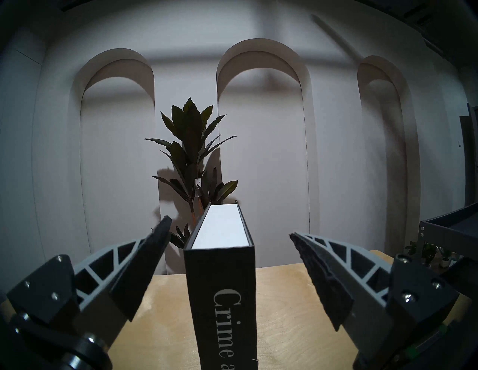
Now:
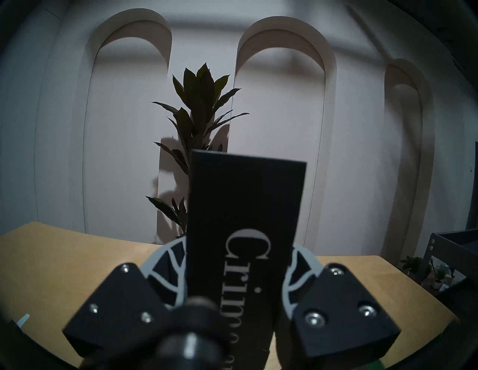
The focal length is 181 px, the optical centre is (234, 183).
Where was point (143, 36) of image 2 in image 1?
[125, 75]
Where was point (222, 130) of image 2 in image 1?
[213, 154]
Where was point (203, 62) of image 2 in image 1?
[187, 97]
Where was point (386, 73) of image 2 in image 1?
[359, 73]
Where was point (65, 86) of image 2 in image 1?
[57, 132]
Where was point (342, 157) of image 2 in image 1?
[330, 161]
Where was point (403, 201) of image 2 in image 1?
[396, 190]
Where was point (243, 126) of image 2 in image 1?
[233, 148]
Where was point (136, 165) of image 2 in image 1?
[136, 199]
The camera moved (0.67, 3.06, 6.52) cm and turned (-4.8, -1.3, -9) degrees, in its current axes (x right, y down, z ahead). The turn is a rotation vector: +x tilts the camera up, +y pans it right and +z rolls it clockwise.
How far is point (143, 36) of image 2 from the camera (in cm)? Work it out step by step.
Same point in image 1: (125, 75)
Lens distortion: too large to triangulate
Depth by eye ≈ 134.4 cm
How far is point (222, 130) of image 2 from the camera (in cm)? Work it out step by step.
Same point in image 1: (213, 154)
Lens distortion: small
Without the rotation = (213, 154) rotated by (4.8, 1.3, 9) degrees = (223, 136)
Shift in y = 136 - 130 = 6 px, too small to triangulate
Depth by eye ≈ 131.0 cm
